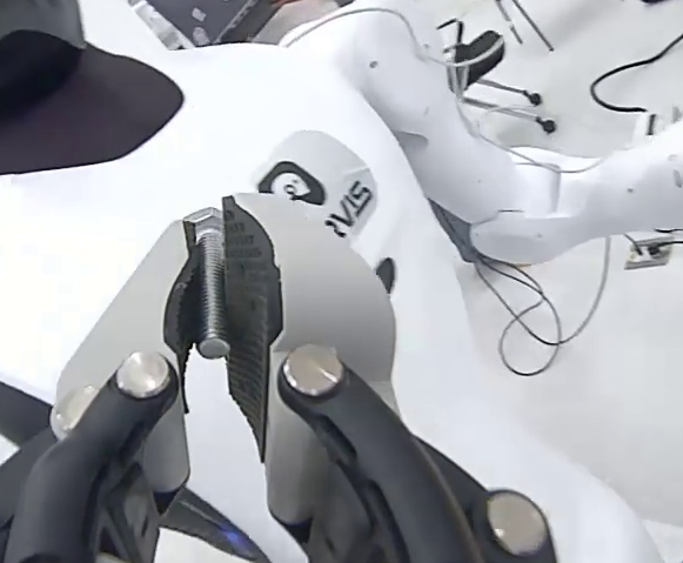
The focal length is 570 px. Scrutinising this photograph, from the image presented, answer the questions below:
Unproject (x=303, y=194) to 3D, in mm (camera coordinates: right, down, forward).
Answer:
(-23, -42, 278)

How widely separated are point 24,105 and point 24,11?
0.05 m

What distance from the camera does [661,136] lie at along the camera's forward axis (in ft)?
1.72

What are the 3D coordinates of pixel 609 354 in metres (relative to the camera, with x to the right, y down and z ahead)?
(0.692, 0.195, 1.604)

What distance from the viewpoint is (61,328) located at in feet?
0.81

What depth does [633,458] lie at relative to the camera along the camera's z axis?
1.34 metres

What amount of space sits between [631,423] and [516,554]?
151.2 centimetres

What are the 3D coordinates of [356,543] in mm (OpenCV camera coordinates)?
(1, 36, 80)

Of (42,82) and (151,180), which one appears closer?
(151,180)

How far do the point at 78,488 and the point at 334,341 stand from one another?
45 mm

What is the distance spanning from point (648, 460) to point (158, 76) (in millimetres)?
1361

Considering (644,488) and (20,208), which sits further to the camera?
(644,488)

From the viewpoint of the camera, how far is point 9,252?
25.6 cm

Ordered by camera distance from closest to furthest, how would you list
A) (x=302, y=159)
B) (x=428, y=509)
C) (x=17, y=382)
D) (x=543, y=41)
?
(x=428, y=509)
(x=17, y=382)
(x=302, y=159)
(x=543, y=41)

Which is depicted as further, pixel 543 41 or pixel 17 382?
pixel 543 41

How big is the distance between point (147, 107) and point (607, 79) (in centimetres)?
270.1

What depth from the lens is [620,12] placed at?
2928mm

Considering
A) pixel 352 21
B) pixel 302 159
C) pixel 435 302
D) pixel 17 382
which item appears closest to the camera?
pixel 17 382

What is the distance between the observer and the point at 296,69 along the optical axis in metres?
0.33

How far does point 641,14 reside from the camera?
274.5cm

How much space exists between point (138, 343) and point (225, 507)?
8.45 inches

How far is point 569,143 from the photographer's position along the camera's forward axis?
241.2cm

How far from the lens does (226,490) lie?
0.27 m
